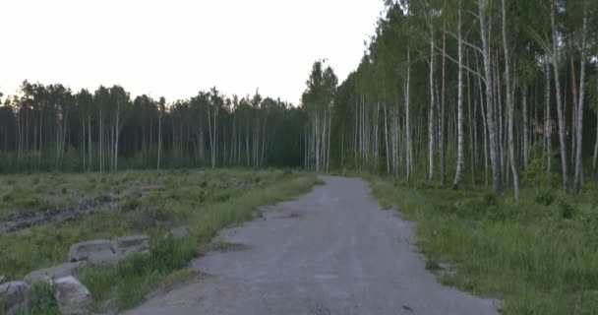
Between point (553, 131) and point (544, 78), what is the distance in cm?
1501

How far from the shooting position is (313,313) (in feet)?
16.7

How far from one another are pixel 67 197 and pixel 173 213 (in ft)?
39.1

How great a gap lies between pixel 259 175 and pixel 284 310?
113 ft

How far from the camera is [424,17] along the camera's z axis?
2341cm

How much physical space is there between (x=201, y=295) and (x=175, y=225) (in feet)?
23.9

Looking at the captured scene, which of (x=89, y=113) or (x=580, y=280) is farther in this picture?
(x=89, y=113)

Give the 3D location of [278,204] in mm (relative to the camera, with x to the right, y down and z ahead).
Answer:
(-784, 1817, 17422)

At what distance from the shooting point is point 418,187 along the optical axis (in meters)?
21.1

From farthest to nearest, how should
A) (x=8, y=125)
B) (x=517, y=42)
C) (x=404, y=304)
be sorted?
1. (x=8, y=125)
2. (x=517, y=42)
3. (x=404, y=304)

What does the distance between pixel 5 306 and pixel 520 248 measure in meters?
7.74

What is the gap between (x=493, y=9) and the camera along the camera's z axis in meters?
19.2

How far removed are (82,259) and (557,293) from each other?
838cm

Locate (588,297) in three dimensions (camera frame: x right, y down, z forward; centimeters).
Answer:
(347, 168, 537)

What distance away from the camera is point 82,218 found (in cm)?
1593

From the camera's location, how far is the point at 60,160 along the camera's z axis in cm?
6106

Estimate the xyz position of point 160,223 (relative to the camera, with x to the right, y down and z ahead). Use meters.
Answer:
(-4.09, 1.96, 13.25)

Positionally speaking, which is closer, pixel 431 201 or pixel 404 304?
pixel 404 304

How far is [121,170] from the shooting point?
2363 inches

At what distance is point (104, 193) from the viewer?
85.6 feet

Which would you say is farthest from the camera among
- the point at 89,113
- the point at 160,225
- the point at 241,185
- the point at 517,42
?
the point at 89,113

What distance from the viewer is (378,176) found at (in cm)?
3512

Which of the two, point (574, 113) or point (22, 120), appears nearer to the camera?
point (574, 113)
